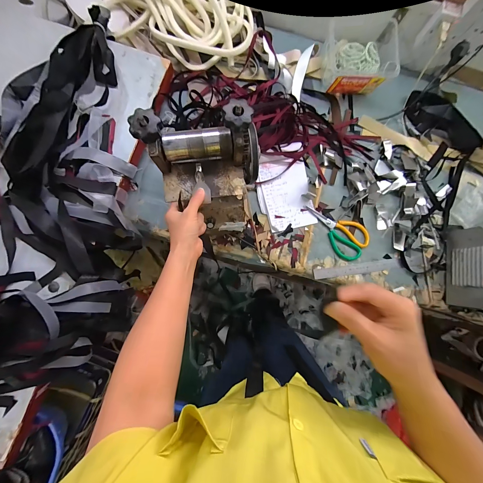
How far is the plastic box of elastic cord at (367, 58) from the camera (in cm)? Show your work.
Edge pixels: (323, 56), (399, 55)
Actual span ≈ 21.7 cm
Apparent span = √((399 − 323)² + (56 − 55)²) = 76 px
Focal length ≈ 230 px
Distance = focal length × actual span / apparent span = 230 × 21.7 / 76 = 65.7 cm
